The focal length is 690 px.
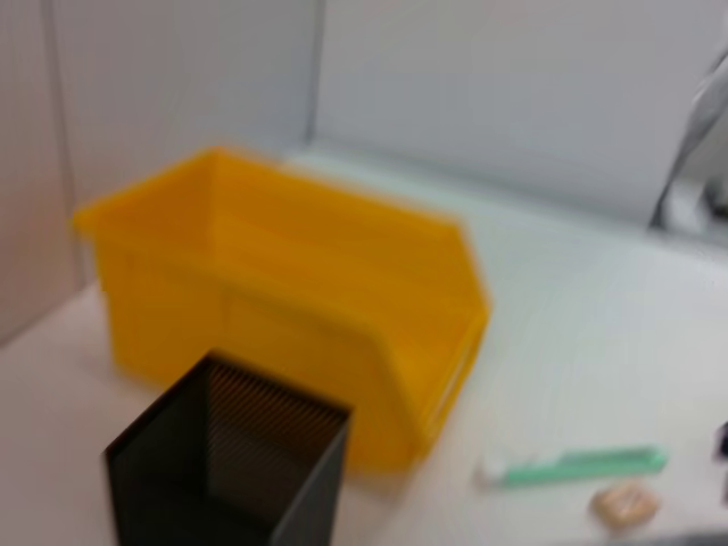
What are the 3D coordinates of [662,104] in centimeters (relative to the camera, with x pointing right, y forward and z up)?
(31.1, 71.1, 17.5)

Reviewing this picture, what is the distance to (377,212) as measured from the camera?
448mm

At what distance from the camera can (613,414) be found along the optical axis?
473mm

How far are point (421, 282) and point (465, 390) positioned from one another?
0.267ft

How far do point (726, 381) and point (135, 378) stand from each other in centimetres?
42.3

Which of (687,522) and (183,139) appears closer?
(687,522)

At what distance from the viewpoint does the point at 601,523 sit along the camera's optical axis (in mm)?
394

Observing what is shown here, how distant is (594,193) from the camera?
780 millimetres

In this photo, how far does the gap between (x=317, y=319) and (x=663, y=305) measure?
0.382 m

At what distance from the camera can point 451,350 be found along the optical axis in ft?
1.544

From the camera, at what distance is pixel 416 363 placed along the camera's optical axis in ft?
1.578

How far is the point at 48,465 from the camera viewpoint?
377mm

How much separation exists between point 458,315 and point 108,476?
0.261 meters

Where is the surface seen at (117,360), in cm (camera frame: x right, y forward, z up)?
(-15.1, 44.0, -5.3)

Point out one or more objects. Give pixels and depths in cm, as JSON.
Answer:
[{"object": "trash can", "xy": [286, 273], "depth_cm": 49.7}]

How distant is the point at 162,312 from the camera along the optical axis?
0.394m

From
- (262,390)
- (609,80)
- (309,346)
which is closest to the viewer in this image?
(262,390)

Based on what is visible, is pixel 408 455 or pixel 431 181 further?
pixel 431 181
